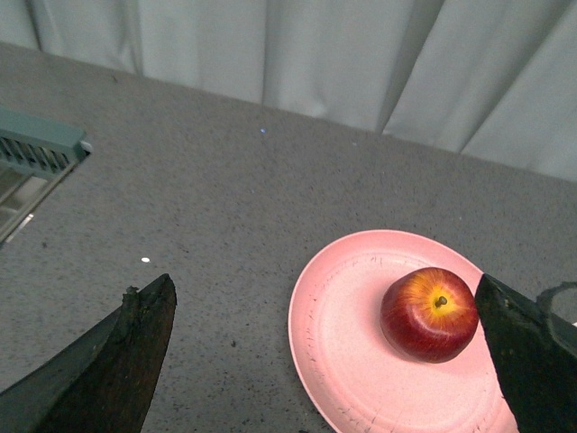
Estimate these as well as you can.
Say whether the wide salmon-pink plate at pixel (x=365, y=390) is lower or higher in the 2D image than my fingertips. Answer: lower
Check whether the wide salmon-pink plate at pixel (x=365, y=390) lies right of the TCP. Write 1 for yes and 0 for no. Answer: 1
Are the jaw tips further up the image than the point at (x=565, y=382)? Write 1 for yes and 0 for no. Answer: 1
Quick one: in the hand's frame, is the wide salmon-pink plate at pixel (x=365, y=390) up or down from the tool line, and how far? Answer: down by 21.4 cm
